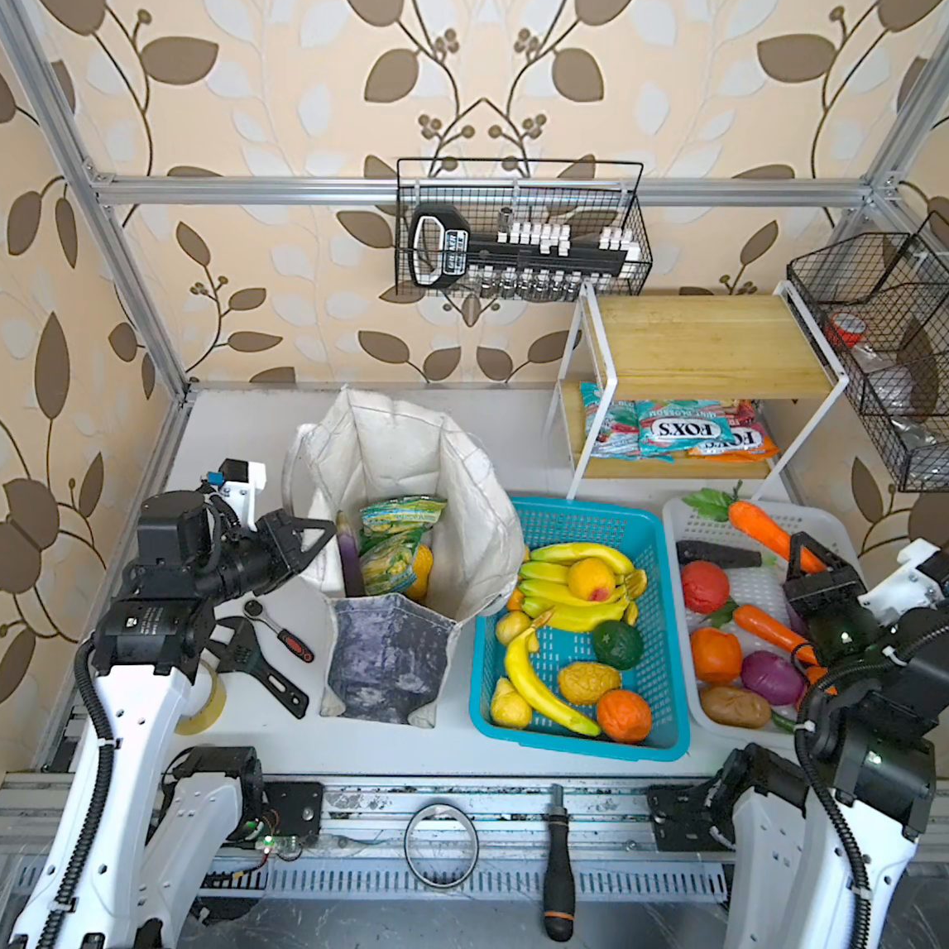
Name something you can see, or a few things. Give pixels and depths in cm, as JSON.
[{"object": "Fox's candy bag", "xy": [674, 430], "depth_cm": 88.2}, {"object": "black socket tool set", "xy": [530, 258], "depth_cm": 84.3}, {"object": "white wooden two-tier shelf", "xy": [654, 388], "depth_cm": 76.2}, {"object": "single yellow banana", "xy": [516, 659], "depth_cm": 80.5}, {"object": "yellow lemon", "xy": [515, 622], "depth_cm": 86.0}, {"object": "red handled small screwdriver", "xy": [285, 636], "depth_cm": 89.3}]
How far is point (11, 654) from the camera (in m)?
0.79
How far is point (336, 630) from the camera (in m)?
0.64
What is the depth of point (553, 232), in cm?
83.2
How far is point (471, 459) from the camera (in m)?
0.78
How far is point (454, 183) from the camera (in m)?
0.93
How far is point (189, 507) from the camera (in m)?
0.55
